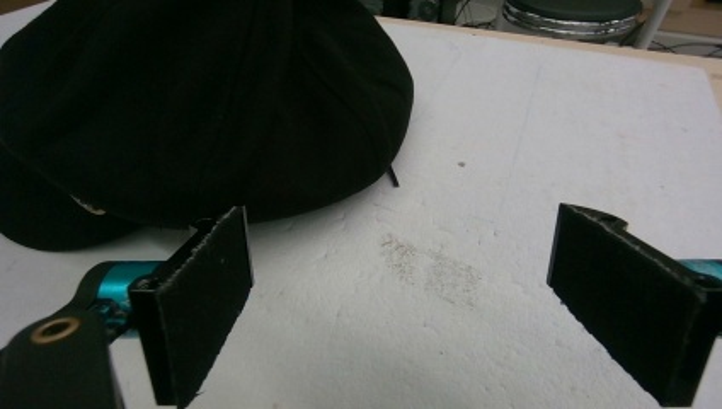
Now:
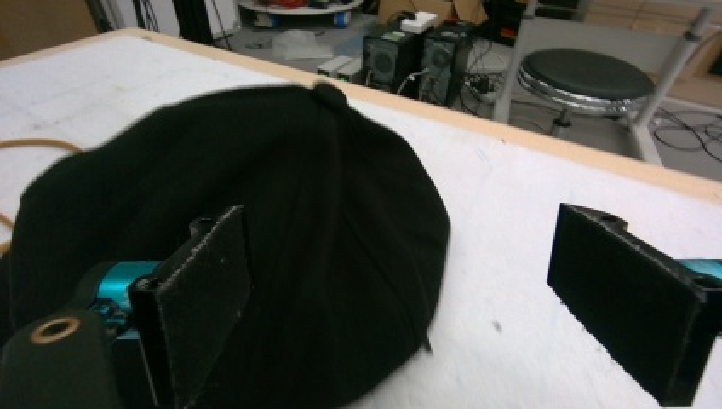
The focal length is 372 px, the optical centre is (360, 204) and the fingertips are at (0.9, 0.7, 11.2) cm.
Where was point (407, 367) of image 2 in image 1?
[375, 195]
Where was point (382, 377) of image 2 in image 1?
[353, 192]
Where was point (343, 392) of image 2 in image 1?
[313, 195]
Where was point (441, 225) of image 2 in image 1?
[401, 75]
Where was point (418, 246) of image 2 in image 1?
[377, 87]
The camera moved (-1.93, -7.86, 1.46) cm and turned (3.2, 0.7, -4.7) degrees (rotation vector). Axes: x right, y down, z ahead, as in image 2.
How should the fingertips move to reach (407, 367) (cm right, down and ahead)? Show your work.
Match in image 1: (375, 195)
Lens distortion: small
With the camera's turn undone = (375, 195) rotated by (-3.2, -0.7, 4.7) degrees = (370, 217)
Shift in y = 217 - 367 = -150 px
Pixels from centre = 217 - 204 = 13 px
Depth = (focal length * move down - pixels from centre * move ahead) / shift = (372 * (-7.86) - 13 * 1.46) / (-150) = (-2923.92 - 18.98) / (-150) = -2942.9 / (-150) = 19.6 cm
Right of the camera = (x - centre x) * depth / focal length = (407 - 360) * 19.6 / 372 = 2.5 cm
Down from the camera = (y - centre y) * depth / focal length = (367 - 204) * 19.6 / 372 = 8.6 cm
From the fingertips = (right, down, depth) - fingertips = (2.5, 8.6, 19.6) - (0.9, 0.7, 11.2) = (1.6, 7.9, 8.4) cm
Is that point where the fingertips would close? no
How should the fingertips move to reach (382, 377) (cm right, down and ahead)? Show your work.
Match in image 1: (353, 192)
Lens distortion: small
With the camera's turn undone = (353, 192) rotated by (-3.2, -0.7, 4.7) degrees = (349, 212)
Shift in y = 212 - 377 = -165 px
Pixels from centre = 212 - 204 = 8 px
Depth = (focal length * move down - pixels from centre * move ahead) / shift = (372 * (-7.86) - 8 * 1.46) / (-165) = (-2923.92 - 11.68) / (-165) = -2935.6 / (-165) = 17.8 cm
Right of the camera = (x - centre x) * depth / focal length = (382 - 360) * 17.8 / 372 = 1.1 cm
Down from the camera = (y - centre y) * depth / focal length = (377 - 204) * 17.8 / 372 = 8.3 cm
From the fingertips = (right, down, depth) - fingertips = (1.1, 8.3, 17.8) - (0.9, 0.7, 11.2) = (0.2, 7.6, 6.6) cm
Is that point where the fingertips would close? no
